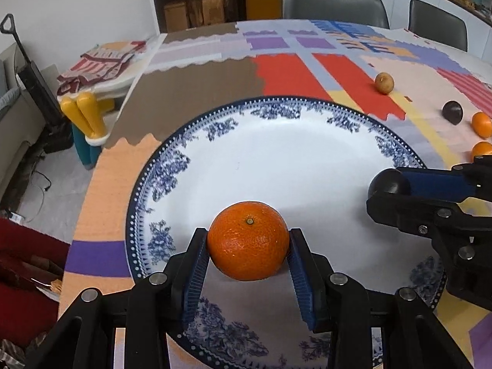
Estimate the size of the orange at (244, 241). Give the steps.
Actual size ~ 3.7 cm
Edges: (207, 241), (288, 241)
Size in the image = 288 - 207 = 81 px
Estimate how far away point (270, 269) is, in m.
0.100
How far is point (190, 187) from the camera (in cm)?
15.7
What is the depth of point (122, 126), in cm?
21.8
